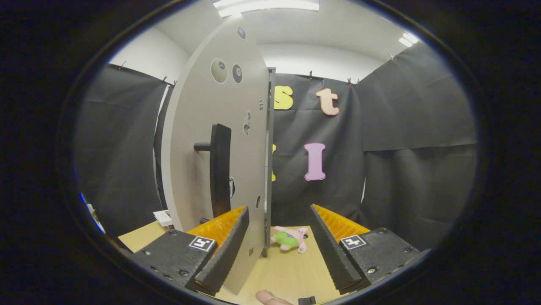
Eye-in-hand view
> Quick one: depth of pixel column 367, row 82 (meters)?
Looks like 0.746 meters.
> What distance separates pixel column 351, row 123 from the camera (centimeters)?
Somewhere near 93.9 centimeters.
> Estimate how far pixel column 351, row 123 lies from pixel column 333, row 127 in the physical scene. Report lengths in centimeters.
About 17.0 centimeters.
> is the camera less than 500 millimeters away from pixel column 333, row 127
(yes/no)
no
